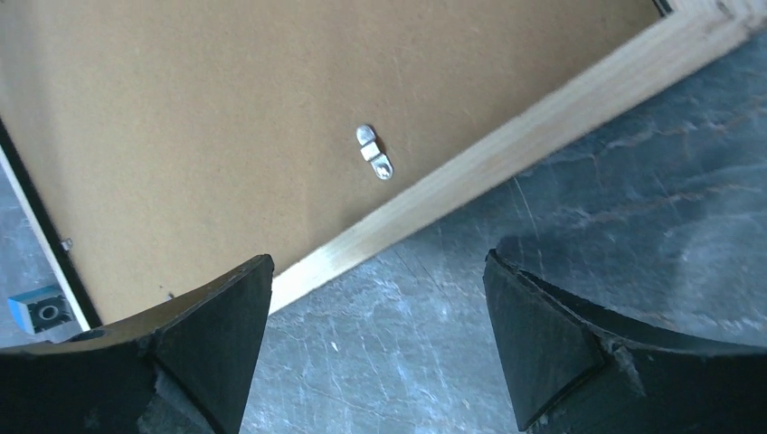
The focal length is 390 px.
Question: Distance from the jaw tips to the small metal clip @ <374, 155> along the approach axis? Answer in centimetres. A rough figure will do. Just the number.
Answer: 4

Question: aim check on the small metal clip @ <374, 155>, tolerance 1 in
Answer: Yes

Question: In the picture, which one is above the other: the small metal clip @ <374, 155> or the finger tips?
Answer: The small metal clip @ <374, 155>

